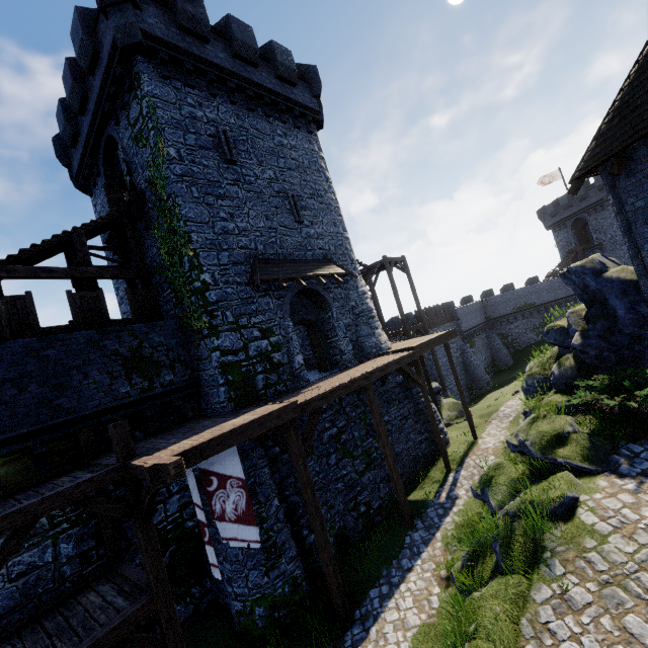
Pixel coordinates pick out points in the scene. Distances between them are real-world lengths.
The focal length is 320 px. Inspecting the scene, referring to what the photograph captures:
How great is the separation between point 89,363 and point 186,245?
16.4ft

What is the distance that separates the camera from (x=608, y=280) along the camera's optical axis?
38.2ft

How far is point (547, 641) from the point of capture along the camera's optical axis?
518 cm

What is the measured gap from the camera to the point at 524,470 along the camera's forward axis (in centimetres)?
966

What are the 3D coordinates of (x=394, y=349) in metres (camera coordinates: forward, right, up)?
(16.55, 3.59, -1.32)

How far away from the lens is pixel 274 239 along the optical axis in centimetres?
1462

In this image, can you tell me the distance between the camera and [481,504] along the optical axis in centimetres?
1189

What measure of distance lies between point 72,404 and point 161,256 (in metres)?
6.19

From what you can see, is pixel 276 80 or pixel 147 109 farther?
pixel 276 80

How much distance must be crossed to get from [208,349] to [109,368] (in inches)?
122

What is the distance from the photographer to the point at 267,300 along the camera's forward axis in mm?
13500

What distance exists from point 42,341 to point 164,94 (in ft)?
33.0

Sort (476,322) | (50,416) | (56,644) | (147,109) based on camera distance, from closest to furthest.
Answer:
(56,644) → (50,416) → (147,109) → (476,322)

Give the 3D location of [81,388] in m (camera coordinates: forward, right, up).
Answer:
(9.98, -7.47, -1.98)

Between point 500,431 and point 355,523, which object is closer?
point 355,523

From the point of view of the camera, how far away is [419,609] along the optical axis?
8438 mm

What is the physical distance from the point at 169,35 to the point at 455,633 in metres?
20.0

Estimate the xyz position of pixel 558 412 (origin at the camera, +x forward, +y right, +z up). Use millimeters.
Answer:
(10797, 7811, -2952)

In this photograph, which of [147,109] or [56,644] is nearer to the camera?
[56,644]

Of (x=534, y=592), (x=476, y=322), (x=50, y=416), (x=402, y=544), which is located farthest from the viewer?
(x=476, y=322)

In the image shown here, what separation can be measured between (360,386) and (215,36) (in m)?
16.5

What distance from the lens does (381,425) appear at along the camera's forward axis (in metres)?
12.1

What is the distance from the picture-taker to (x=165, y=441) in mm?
9133
